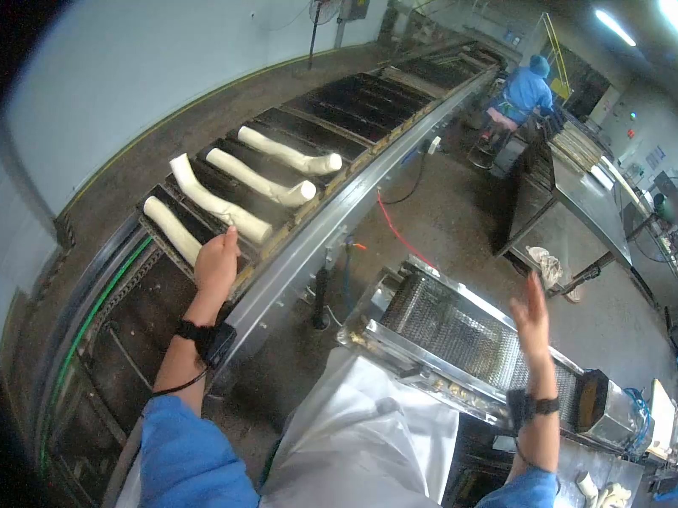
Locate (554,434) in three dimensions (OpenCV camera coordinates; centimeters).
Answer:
(32.1, 28.0, 22.0)

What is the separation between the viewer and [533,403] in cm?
26.7

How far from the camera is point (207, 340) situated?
0.329 m

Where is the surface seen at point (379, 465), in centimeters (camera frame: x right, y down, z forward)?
(4.9, 31.7, 29.3)

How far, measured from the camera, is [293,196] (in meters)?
0.552

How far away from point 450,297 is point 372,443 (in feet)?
1.261

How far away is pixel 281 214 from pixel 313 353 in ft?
3.063

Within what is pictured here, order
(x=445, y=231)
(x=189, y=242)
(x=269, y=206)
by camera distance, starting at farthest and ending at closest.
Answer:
(x=445, y=231) > (x=269, y=206) > (x=189, y=242)

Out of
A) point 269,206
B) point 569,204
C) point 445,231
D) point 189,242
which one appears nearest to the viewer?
point 189,242

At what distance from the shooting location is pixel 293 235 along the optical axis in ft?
1.803

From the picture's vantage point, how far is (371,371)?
621mm

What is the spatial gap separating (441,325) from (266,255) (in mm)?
417

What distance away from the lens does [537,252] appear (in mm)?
1496

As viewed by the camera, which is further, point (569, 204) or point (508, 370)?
point (569, 204)

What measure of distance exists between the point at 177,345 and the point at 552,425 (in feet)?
1.912

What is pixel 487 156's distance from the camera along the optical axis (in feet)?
6.998

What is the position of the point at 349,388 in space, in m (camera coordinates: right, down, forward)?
(0.017, 0.308, 0.543)

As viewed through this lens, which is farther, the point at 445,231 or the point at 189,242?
the point at 445,231

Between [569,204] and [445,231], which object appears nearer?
[569,204]

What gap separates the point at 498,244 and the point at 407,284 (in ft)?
4.332

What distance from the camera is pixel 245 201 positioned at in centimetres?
58.9

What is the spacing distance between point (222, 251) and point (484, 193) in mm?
2034

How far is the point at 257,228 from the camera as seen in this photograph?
528mm
